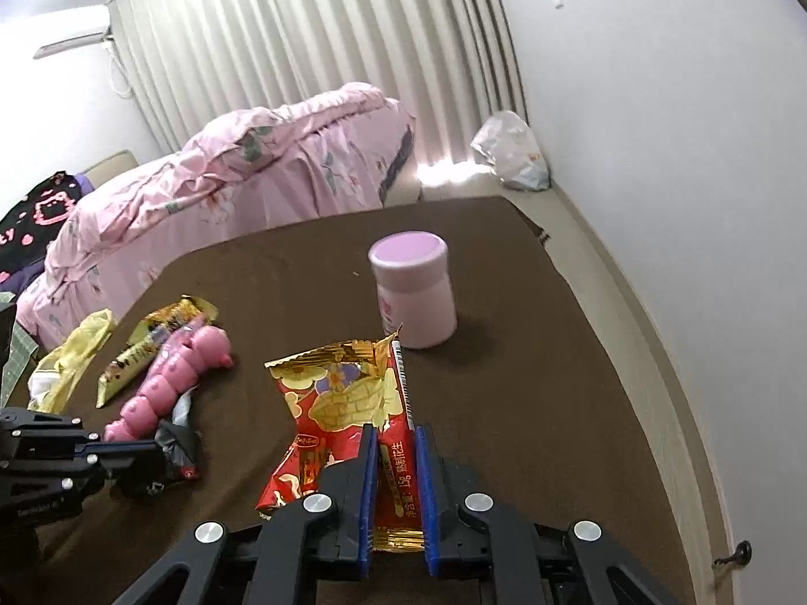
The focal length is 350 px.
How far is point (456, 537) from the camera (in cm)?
6.6
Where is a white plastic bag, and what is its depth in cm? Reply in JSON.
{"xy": [504, 140], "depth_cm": 150.7}
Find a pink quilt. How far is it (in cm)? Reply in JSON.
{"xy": [259, 168], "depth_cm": 53.0}
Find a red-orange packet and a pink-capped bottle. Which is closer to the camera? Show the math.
Red-orange packet: at (338, 387), depth ≈ 13.0 cm
Pink-capped bottle: at (409, 261), depth ≈ 20.8 cm
Compare the depths: 13.0 < 20.8
Closer to the camera: red-orange packet
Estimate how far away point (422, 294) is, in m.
0.22
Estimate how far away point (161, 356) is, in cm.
25.6
